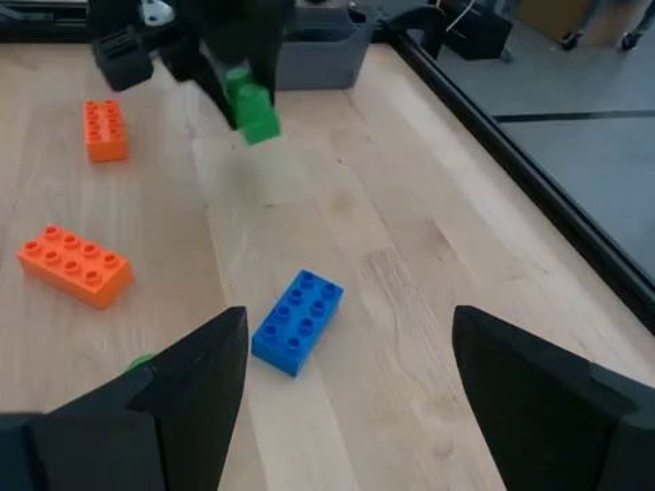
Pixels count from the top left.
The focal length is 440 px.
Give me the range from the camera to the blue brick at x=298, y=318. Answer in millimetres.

approximately 266 millimetres

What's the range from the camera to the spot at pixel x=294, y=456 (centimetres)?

approximately 23.0 centimetres

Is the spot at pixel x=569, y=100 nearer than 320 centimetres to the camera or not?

yep

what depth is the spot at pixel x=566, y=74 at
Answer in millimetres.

approximately 2695 millimetres

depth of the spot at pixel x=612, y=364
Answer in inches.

approximately 12.0 inches

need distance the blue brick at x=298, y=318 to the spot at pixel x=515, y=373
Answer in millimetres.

approximately 194 millimetres

